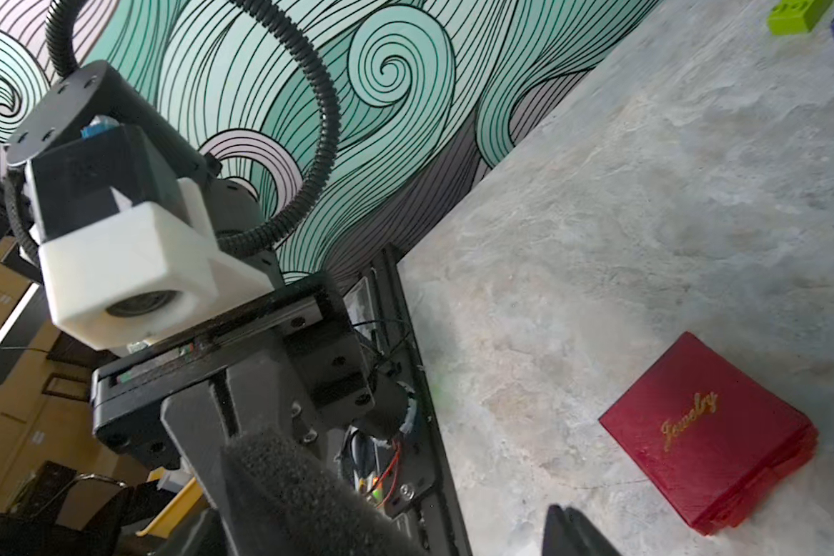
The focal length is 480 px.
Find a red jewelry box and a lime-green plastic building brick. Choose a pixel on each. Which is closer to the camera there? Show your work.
Red jewelry box: pixel (705, 430), depth: about 29.4 cm
Lime-green plastic building brick: pixel (805, 1), depth: about 43.0 cm
Compare the depths: 29.4 < 43.0
Closer: red jewelry box
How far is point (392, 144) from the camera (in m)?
0.715
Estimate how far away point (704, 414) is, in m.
0.300
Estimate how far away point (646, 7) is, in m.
0.665
